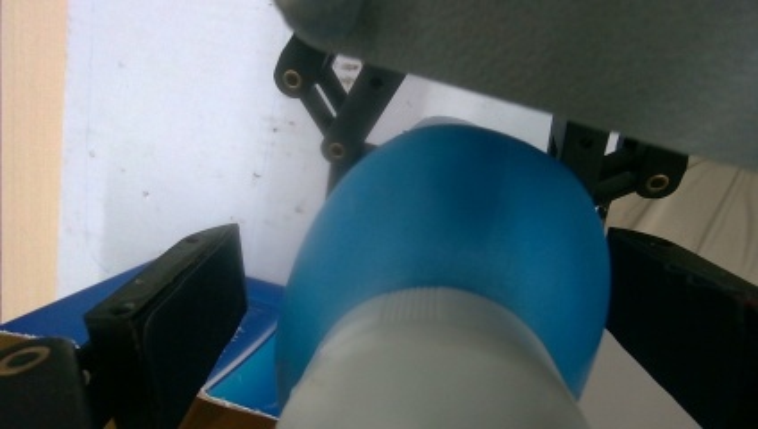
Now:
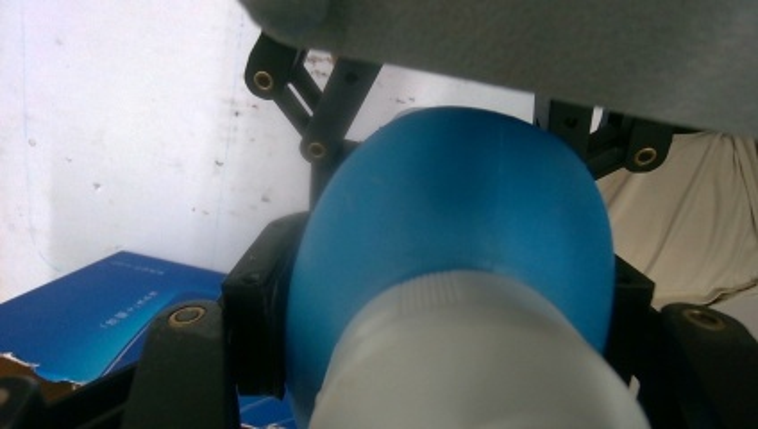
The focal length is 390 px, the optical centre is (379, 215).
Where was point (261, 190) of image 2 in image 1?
[295, 201]
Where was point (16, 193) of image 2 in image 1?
[76, 200]
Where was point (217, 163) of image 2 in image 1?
[255, 175]
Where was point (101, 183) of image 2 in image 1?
[149, 191]
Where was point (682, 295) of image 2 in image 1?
hidden
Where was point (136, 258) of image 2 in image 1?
hidden
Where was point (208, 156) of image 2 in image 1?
[247, 168]
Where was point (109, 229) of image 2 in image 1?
[155, 235]
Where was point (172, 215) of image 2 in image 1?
[212, 223]
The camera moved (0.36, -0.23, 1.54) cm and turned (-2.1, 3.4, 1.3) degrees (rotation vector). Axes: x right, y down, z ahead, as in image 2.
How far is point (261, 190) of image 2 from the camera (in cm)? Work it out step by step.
Match in image 1: (295, 201)
Lens distortion: small
Corrected for the turn = (295, 201) rotated by (2.1, -3.4, -1.3) degrees = (270, 189)
Disparity in x = 270 − 261 = 9 px, too small to triangulate
Depth by eye ≈ 34.1 cm
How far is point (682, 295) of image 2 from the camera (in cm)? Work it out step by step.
Match in image 1: hidden, so can't triangulate
Depth by eye ≈ 42.2 cm
